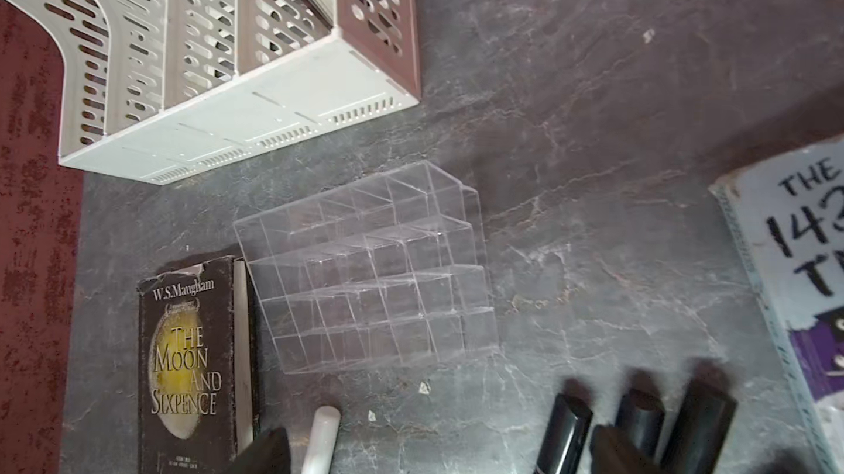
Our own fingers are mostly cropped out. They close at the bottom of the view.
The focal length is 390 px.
What does the arm have to do, in the gripper's frame, to bring its fingertips to the white lipstick at [318, 462]?
8 centimeters left, 18 centimeters down, 12 centimeters forward
